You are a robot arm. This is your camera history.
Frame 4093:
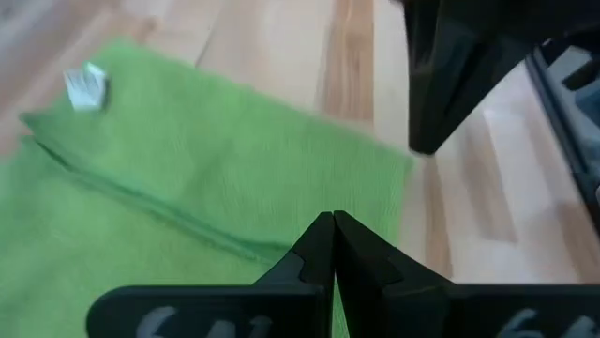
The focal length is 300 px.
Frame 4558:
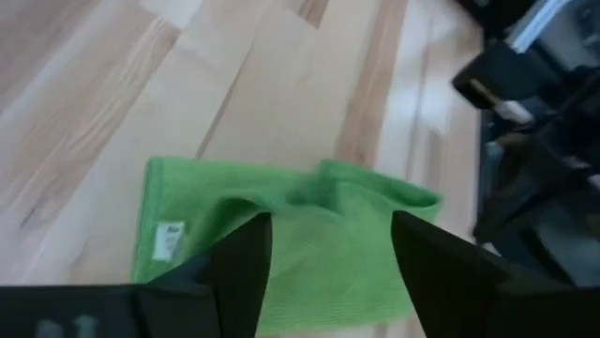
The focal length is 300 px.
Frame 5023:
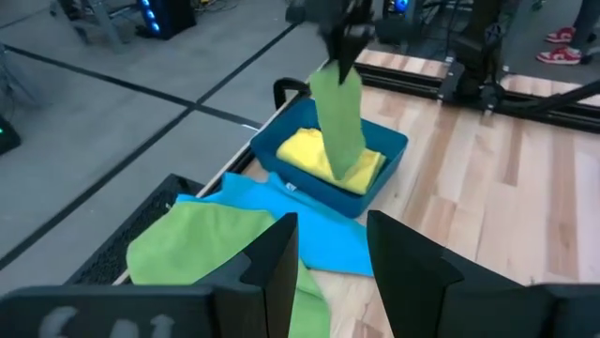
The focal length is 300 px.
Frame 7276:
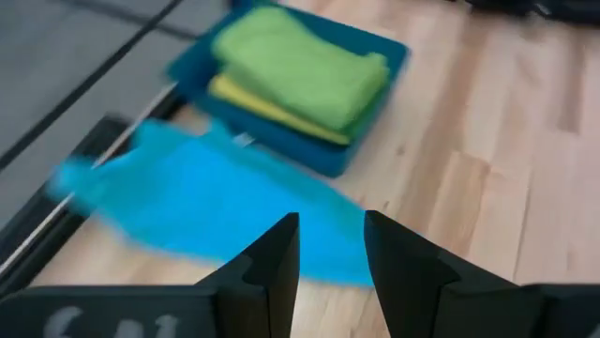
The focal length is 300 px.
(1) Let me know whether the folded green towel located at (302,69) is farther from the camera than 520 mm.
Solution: No.
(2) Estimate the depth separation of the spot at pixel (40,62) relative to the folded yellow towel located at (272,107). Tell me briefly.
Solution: The spot at pixel (40,62) sits 1337 mm further back.
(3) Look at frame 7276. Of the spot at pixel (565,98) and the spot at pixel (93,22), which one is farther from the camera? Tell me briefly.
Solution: The spot at pixel (93,22) is further away.
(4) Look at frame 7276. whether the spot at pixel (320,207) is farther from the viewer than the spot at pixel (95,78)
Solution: No.
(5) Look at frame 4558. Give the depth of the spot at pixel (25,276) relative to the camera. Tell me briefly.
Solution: Somewhere near 134 mm.
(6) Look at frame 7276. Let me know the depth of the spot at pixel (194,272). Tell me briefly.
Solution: Around 317 mm.
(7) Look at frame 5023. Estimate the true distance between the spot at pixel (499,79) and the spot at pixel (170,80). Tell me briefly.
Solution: Close to 2555 mm.
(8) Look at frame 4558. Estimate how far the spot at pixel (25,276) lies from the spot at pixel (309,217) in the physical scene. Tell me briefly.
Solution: Looks like 144 mm.
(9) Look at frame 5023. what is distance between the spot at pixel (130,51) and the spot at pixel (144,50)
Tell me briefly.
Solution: The distance is about 149 mm.
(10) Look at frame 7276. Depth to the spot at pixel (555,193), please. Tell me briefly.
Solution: Close to 334 mm.
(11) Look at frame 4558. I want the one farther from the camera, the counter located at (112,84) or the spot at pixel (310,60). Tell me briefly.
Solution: The spot at pixel (310,60) is the more distant one.
